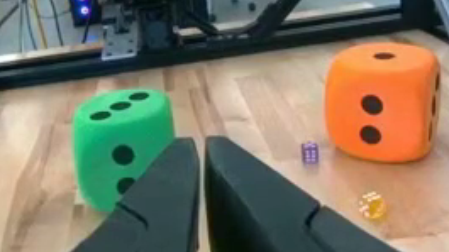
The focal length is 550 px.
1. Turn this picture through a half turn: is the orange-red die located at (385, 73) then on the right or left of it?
left
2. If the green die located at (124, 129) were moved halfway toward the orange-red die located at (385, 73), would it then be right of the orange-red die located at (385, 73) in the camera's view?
no
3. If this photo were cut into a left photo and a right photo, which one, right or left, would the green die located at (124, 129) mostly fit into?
left
